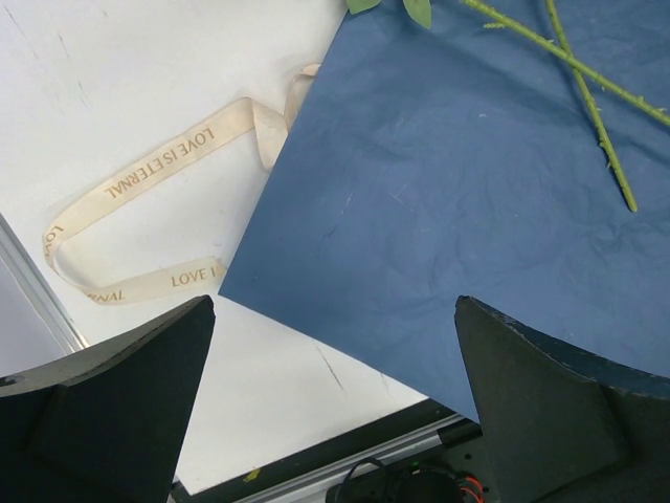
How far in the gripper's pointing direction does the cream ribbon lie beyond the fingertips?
about 226 mm

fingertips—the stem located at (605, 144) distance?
about 287 mm

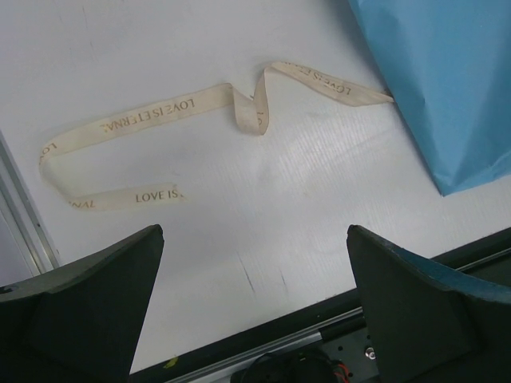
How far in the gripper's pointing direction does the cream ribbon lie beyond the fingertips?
about 243 mm

